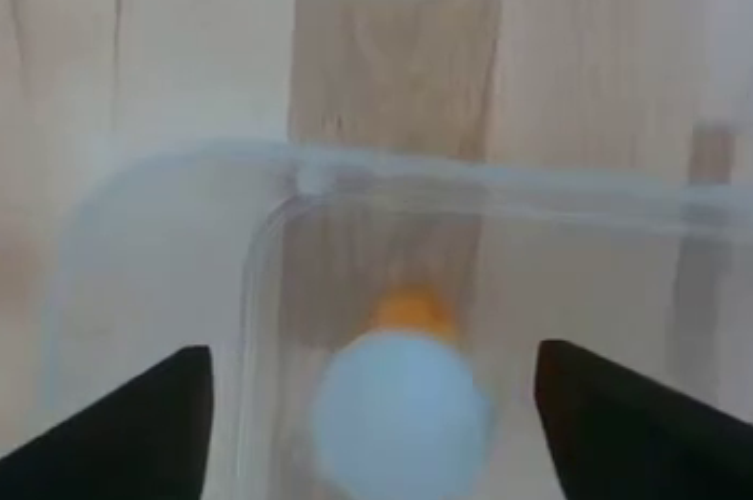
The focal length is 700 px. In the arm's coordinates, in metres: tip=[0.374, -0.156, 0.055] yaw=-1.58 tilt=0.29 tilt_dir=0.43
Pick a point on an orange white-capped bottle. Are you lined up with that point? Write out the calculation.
Orange white-capped bottle: pixel (398, 406)
Going straight down, the gripper lands at: (370, 374)
Offset right in the picture ≈ 0.004 m
Offset up in the picture ≈ -0.002 m
Picture right, in the arm's axes = (cos(yaw), sin(yaw)) = (cos(-1.58), sin(-1.58)) = (-0.009, -1.000)
Picture up, in the arm's axes = (-sin(yaw), cos(yaw)) = (1.000, -0.009)
Move = offset right · picture right + offset up · picture up = 0.004 · (-0.009, -1.000) + (-0.002) · (1.000, -0.009) = (-0.002, -0.004) m
Goal = tip + move = (0.374, -0.156) + (-0.002, -0.004) = (0.372, -0.160) m
Length of the move = √((-0.002)² + (-0.004)²) = 0.004 m
Lined up (within 0.02 m)? 0.004 < 0.02, so yes
